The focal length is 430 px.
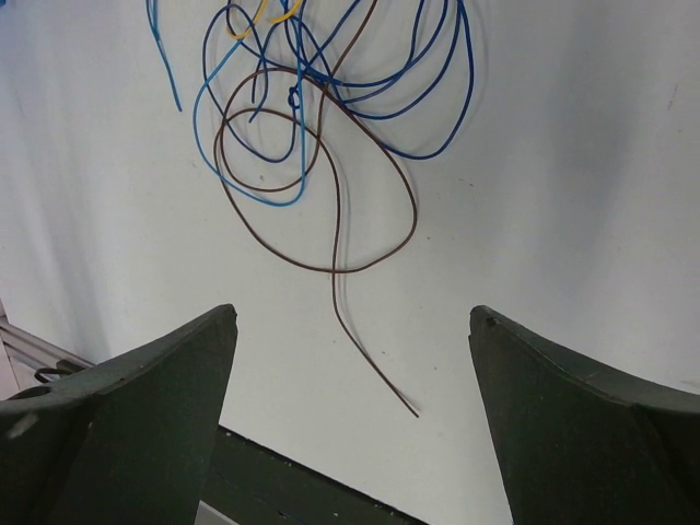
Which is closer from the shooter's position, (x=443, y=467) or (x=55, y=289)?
(x=443, y=467)

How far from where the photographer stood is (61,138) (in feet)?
1.367

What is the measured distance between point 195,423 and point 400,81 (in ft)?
0.618

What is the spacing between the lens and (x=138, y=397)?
0.082 meters

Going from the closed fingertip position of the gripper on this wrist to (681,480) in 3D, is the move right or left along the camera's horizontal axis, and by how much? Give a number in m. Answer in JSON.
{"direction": "right", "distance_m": 0.045}

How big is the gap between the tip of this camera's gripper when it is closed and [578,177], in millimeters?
125

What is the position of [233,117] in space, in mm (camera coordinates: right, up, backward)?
(-83, 101, -290)

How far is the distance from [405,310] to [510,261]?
0.072 metres

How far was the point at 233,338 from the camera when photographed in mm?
146

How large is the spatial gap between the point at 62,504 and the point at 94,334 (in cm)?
52.3

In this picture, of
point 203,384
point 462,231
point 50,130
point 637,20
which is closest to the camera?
point 203,384

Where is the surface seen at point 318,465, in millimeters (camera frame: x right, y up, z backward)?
(-30, -168, -358)

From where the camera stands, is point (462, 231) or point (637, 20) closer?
point (637, 20)

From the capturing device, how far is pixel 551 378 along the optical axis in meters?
0.087

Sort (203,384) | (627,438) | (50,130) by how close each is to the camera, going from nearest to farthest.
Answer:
1. (627,438)
2. (203,384)
3. (50,130)

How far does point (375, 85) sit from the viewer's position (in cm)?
23.0

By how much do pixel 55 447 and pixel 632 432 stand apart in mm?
83

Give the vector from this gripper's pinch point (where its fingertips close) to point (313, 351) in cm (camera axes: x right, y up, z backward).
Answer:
(-3.0, -4.7, -17.0)

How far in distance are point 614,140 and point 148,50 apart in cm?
31.6

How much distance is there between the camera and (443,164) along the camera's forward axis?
8.82 inches

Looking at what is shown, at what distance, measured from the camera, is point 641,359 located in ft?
0.662

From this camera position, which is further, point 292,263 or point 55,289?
point 55,289

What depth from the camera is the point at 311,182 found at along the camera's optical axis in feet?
0.895

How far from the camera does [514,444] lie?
0.108 metres

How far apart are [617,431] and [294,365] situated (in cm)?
28.8

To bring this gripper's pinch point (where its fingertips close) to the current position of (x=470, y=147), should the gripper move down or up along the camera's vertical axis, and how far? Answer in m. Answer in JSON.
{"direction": "up", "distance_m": 0.076}

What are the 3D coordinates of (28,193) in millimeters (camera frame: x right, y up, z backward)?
(-378, 84, -490)
